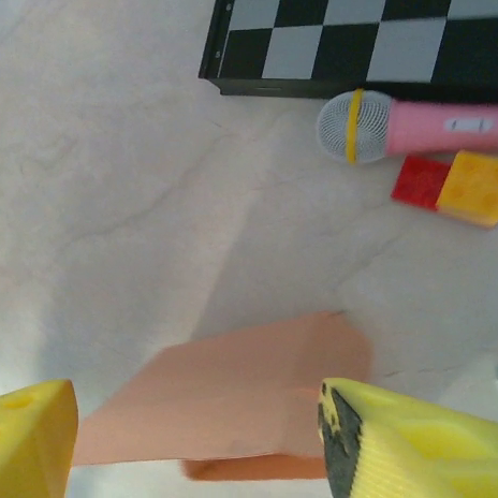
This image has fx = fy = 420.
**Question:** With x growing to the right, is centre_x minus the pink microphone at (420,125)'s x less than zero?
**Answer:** yes

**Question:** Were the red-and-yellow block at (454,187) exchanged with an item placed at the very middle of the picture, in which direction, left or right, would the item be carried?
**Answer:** right

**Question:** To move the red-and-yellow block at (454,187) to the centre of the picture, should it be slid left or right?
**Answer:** left

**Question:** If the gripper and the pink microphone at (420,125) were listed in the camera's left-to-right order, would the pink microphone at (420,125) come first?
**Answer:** no

